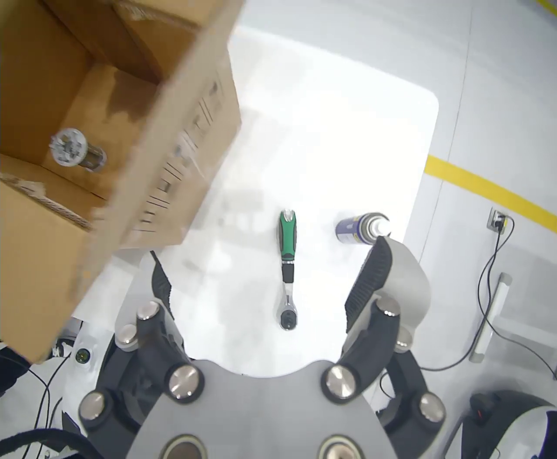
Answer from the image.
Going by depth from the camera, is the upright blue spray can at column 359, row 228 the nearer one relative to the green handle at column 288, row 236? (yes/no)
yes
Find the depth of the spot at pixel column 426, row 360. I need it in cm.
Estimated at 96.5 centimeters.
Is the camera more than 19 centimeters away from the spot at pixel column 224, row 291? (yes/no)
yes
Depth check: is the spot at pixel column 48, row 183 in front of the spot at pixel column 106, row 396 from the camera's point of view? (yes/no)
no
